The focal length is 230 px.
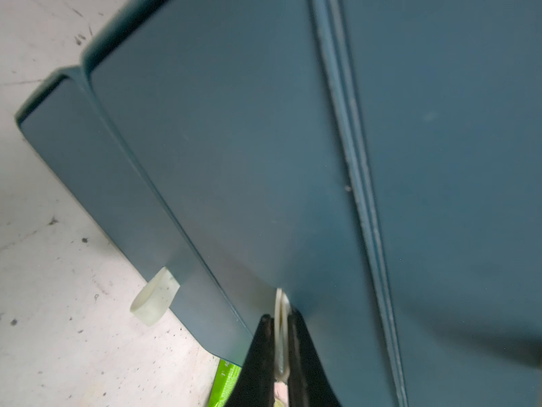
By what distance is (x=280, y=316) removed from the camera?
8.6 centimetres

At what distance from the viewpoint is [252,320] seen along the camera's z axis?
11.4cm

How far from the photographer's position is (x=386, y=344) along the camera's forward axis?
0.246ft

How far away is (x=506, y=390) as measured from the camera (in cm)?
6.2

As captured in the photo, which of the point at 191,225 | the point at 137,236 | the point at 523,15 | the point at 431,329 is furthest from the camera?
the point at 137,236

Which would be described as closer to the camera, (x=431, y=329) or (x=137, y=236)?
(x=431, y=329)

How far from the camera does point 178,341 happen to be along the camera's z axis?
175 millimetres

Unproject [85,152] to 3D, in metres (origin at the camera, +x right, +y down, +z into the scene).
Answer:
(-0.073, -0.019, 0.094)

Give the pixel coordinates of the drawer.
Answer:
(229, 148)

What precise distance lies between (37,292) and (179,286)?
6.3 centimetres

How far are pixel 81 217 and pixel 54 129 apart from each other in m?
0.054

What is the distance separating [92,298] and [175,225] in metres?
0.083

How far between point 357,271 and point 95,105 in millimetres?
93

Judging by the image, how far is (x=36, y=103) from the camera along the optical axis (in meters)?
0.089

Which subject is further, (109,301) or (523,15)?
(109,301)

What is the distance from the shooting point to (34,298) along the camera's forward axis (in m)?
0.115

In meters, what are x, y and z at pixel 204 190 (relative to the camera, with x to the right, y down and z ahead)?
(-0.021, -0.004, 0.074)

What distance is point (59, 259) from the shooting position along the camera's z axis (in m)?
0.123
